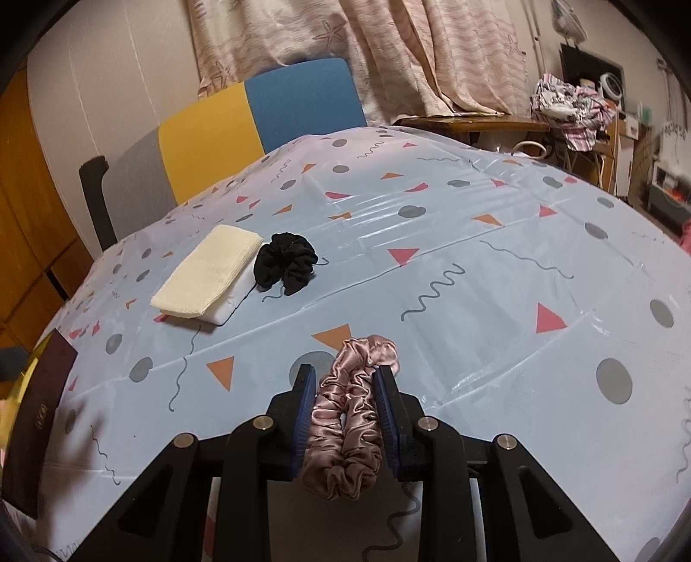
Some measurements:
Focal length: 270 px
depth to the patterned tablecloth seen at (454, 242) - 21.3 centimetres
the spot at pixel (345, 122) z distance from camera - 77.5 centimetres
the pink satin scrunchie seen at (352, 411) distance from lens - 10.5 centimetres
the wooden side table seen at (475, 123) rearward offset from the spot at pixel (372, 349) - 49.2 centimetres
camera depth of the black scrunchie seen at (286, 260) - 20.7 centimetres
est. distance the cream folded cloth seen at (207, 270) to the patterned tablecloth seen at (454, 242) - 21.9 centimetres
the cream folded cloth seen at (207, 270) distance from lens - 21.5 centimetres
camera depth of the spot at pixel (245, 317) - 20.6 centimetres
